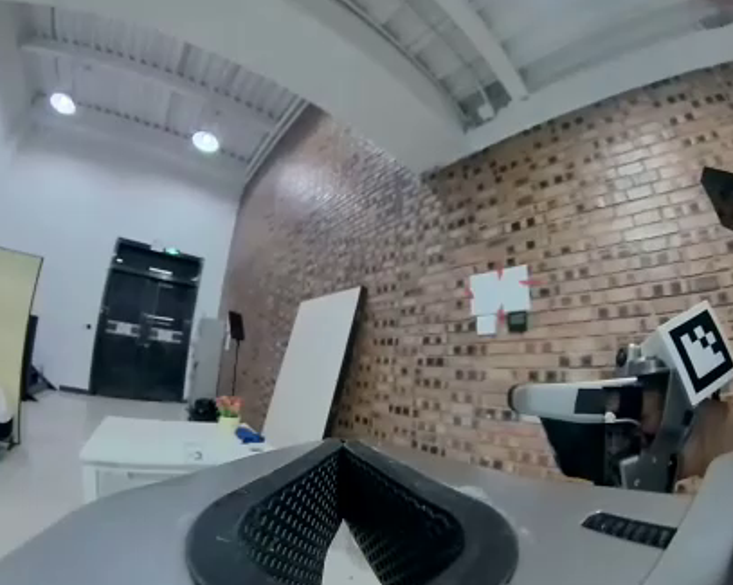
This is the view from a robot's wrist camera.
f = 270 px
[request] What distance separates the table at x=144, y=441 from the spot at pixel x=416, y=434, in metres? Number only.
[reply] 1.38
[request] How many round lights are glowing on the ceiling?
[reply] Two.
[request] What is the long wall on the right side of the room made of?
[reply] Brown brick with scattered darker bricks.
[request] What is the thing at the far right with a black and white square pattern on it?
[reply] It's a white panel with a printed black and white marker, like the tags used for robot tracking.
